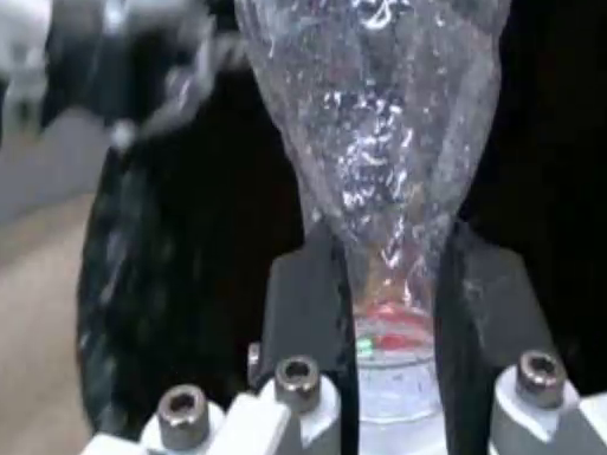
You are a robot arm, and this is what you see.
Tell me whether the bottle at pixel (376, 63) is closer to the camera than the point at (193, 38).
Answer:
Yes.
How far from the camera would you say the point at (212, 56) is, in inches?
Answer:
Looks like 10.7 inches.
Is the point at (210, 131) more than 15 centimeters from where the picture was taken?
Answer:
Yes.
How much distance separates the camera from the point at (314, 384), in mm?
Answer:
Estimated at 85 millimeters.
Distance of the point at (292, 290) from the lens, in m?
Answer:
That's 0.104 meters.
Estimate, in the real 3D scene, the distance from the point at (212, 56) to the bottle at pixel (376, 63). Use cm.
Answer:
~17.5 centimeters
